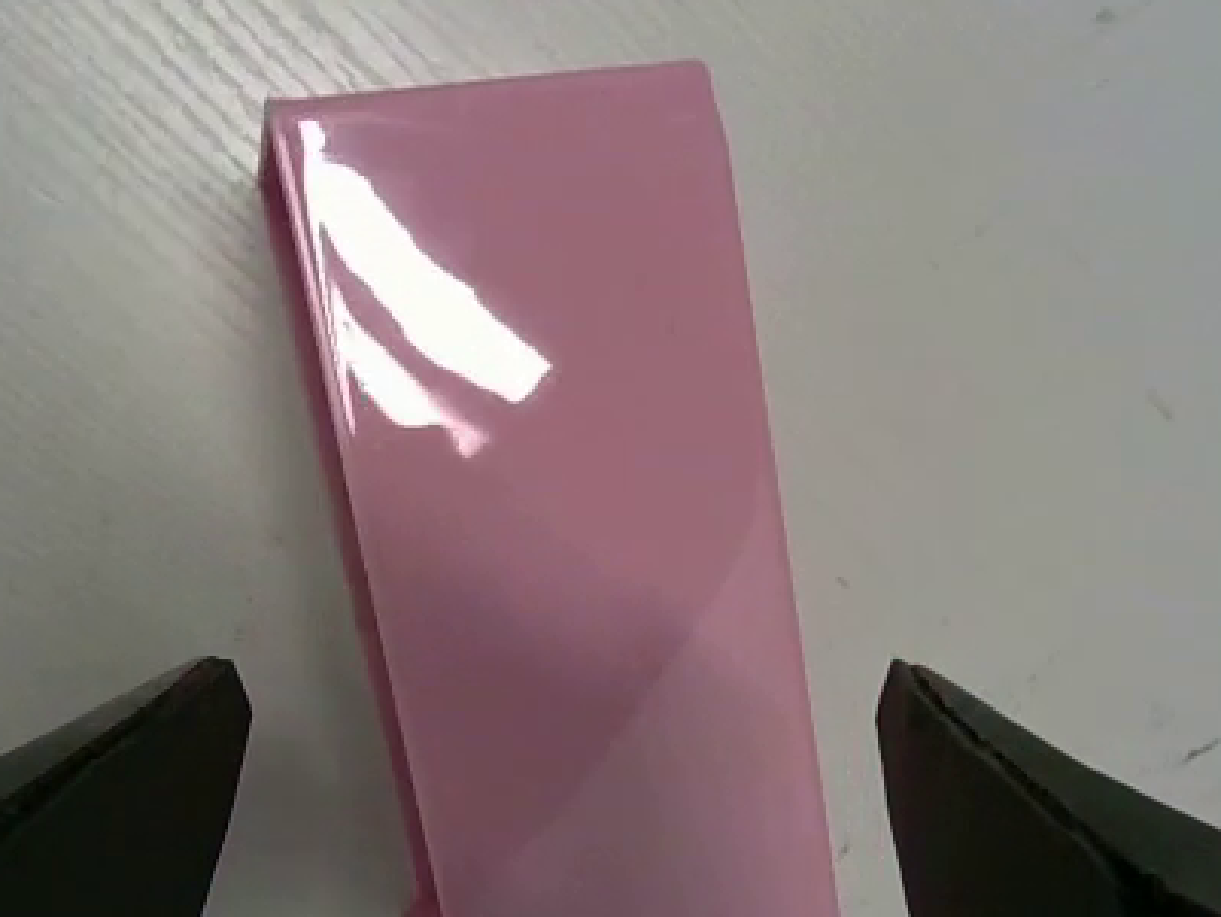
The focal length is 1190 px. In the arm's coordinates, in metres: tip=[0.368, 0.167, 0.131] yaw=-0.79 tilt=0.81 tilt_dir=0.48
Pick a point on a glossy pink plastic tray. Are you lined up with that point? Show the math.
Glossy pink plastic tray: at (511, 259)
Going straight down, the gripper lands at: (492, 628)
Gap right in the image ≈ 0.003 m
Gap up in the image ≈ 0.057 m
Image right, in the arm's axes = (cos(yaw), sin(yaw)) = (cos(-0.79), sin(-0.79)) = (0.704, -0.710)
Image up, in the arm's axes = (-sin(yaw), cos(yaw)) = (0.710, 0.704)
Move = gap right × image right + gap up × image up = 0.003 × (0.704, -0.710) + 0.057 × (0.710, 0.704) = (0.043, 0.038) m
New position = tip + move = (0.368, 0.167) + (0.043, 0.038) = (0.411, 0.205) m
Length of the move = √(0.043² + 0.038²) = 0.057 m
Lined up (within 0.02 m)? 0.057 ≥ 0.02, so no
